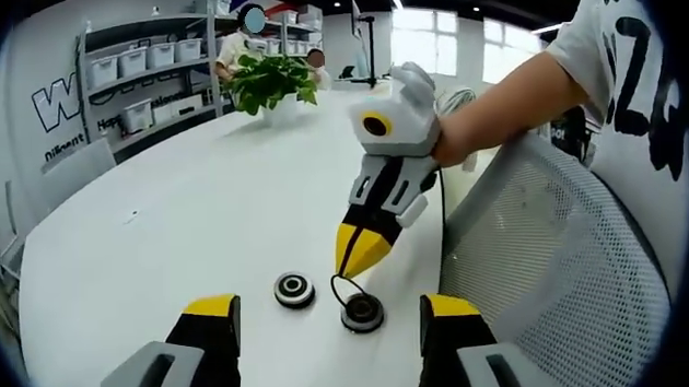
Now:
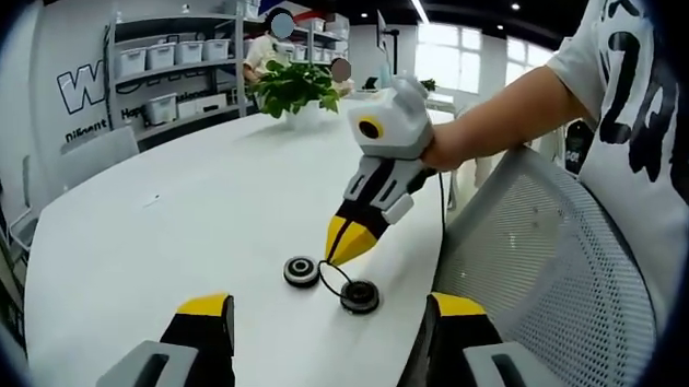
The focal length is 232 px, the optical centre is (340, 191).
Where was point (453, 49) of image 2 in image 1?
[429, 33]
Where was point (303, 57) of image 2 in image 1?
[277, 51]
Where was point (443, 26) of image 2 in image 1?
[418, 11]
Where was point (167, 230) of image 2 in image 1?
[148, 250]
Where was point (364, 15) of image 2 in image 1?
[337, 5]
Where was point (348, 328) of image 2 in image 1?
[353, 347]
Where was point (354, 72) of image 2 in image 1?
[328, 62]
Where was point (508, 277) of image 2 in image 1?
[518, 275]
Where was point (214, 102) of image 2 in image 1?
[190, 104]
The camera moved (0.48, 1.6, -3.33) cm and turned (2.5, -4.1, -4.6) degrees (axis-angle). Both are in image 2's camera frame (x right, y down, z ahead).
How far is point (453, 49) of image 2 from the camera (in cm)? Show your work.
Same point in image 1: (429, 33)
Lens distortion: too large to triangulate
Depth: about 395.3 cm
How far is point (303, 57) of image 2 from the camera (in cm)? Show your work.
Same point in image 1: (277, 51)
Lens distortion: too large to triangulate
Depth: about 303.0 cm
